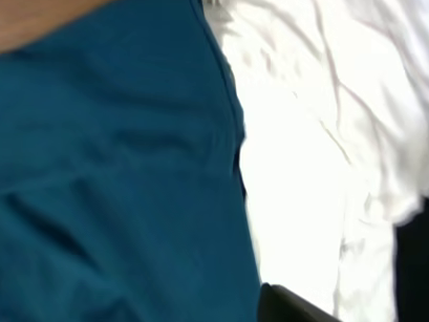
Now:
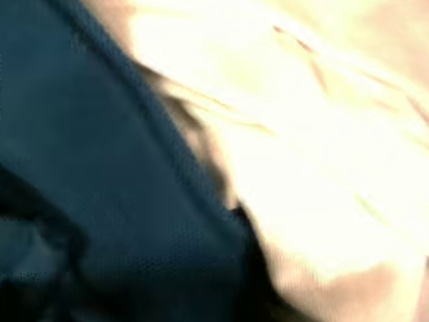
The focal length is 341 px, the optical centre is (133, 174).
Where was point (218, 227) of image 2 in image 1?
[232, 108]
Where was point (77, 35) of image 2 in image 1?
[200, 33]
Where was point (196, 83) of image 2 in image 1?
[237, 60]
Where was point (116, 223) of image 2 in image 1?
[199, 101]
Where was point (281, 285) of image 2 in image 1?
[246, 129]
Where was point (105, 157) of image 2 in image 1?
[200, 78]
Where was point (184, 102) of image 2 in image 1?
[231, 64]
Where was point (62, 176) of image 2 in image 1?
[183, 82]
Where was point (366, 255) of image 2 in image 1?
[274, 124]
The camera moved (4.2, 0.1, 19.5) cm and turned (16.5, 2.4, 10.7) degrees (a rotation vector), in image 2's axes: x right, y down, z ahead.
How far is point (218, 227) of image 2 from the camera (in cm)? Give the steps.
Match in image 1: (232, 108)
Lens distortion: small
With the camera's turn undone = (232, 108) rotated by (-16.5, -2.4, -10.7) degrees = (210, 191)
Disparity in y = 191 - 227 = -36 px
Pixels from centre = 191 - 174 = 17 px
Depth = (focal length * move down - pixels from centre * move ahead) / disparity = (341 * 0.1 - 17 * 19.5) / (-36) = (34.1 - 331.5) / (-36) = -297.4 / (-36) = 8.3 cm
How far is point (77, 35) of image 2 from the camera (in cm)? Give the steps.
Match in image 1: (200, 33)
Lens distortion: small
With the camera's turn undone = (200, 33) rotated by (-16.5, -2.4, -10.7) degrees = (164, 131)
Disparity in y = 131 - 35 = 96 px
Pixels from centre = 131 - 174 = -43 px
Depth = (focal length * move down - pixels from centre * move ahead) / disparity = (341 * 0.1 - (-43) * 19.5) / 96 = (34.1 - (-838.5)) / 96 = 872.6 / 96 = 9.1 cm
